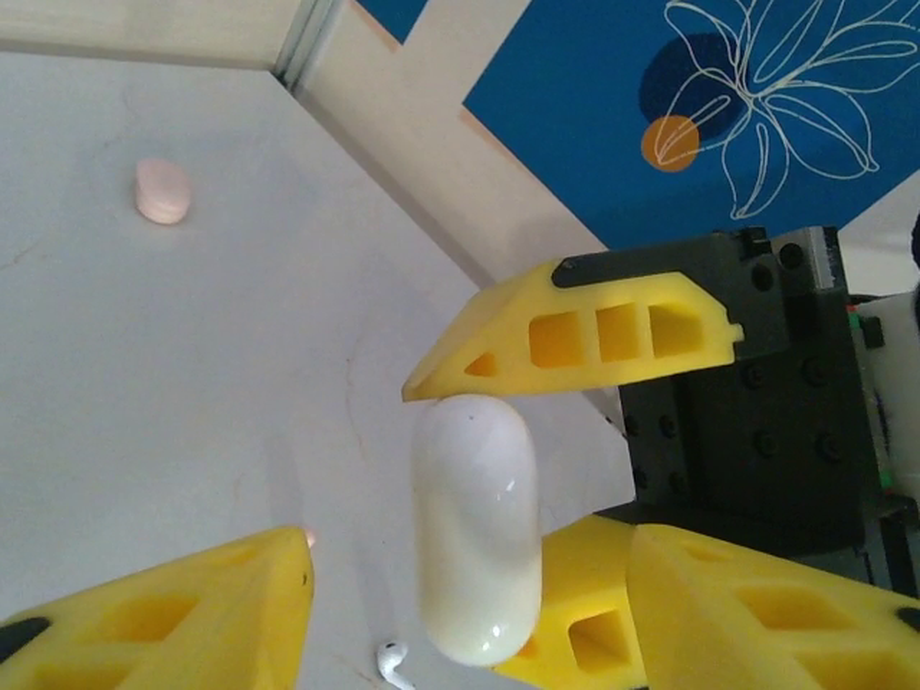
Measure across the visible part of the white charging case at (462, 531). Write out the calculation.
Real span ≈ 2.2 cm
Edges: (415, 533), (540, 528)
Span in the image = √((540 − 415)² + (533 − 528)²) = 125 px
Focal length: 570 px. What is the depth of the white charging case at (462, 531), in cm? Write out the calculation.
Depth = focal length × real span / span in the image = 570 × 2.2 / 125 = 10.0 cm
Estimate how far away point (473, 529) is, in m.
0.09
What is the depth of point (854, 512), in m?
0.11
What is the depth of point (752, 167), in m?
0.60
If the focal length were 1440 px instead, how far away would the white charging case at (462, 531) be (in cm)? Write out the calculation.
Depth = focal length × real span / span in the image = 1440 × 2.2 / 125 = 25.3 cm
